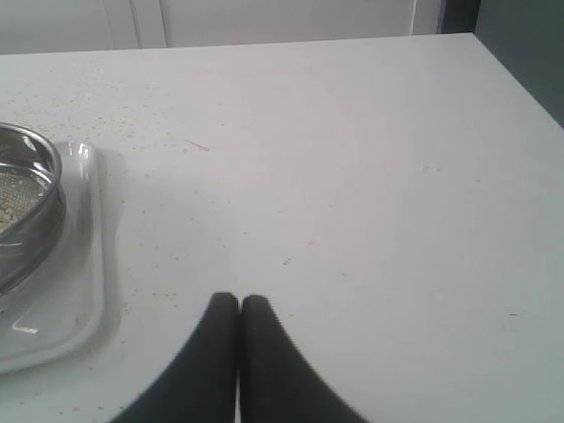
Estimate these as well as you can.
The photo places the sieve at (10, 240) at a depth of 31.9 centimeters.
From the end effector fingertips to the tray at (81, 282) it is 25.6 centimeters.
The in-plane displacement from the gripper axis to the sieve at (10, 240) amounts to 14.3 centimeters to the left and 6.3 centimeters down.
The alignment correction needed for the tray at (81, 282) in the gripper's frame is 10.8 centimeters to the left and 10.4 centimeters down.
